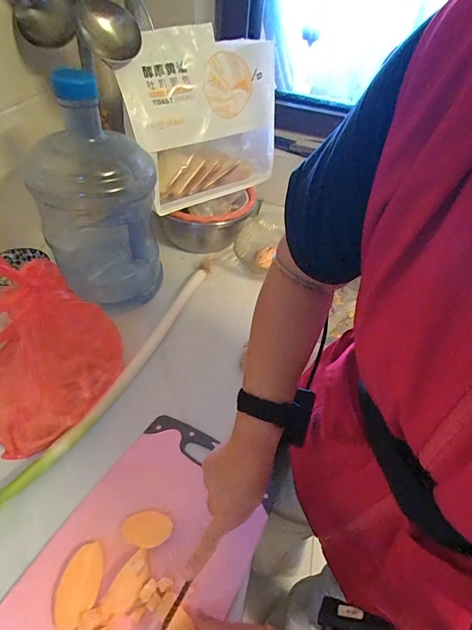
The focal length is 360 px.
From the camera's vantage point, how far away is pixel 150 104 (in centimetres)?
67.0

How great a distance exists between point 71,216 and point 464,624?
2.125 feet

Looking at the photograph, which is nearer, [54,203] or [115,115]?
[54,203]

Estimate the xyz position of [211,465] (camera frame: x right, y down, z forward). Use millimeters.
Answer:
(-28, 177, 422)

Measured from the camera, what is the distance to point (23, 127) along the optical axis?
29.07 inches

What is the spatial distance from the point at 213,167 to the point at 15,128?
15.96 inches

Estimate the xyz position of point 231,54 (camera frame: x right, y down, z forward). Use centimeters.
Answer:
(-0.8, -53.4, 73.8)

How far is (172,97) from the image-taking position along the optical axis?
0.694 m

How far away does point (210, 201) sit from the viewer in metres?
0.810

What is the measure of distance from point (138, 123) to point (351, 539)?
0.744m

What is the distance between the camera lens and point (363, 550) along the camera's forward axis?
1.337ft

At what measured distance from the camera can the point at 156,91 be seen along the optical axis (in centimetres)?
67.3

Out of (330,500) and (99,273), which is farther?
(99,273)

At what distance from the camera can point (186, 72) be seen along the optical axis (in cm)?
69.8

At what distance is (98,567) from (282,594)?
77.3cm

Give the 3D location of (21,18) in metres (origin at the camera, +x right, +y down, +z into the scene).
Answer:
(-0.422, -0.582, 0.707)

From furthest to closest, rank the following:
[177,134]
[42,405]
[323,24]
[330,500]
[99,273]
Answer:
[323,24] → [177,134] → [99,273] → [42,405] → [330,500]

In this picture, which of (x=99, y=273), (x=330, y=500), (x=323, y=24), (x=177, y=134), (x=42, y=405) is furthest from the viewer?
(x=323, y=24)

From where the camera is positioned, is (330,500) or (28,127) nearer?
(330,500)

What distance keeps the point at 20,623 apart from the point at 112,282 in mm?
473

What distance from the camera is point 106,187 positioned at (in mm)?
526

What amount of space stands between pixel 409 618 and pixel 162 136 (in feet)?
2.632

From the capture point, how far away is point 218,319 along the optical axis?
2.564 feet
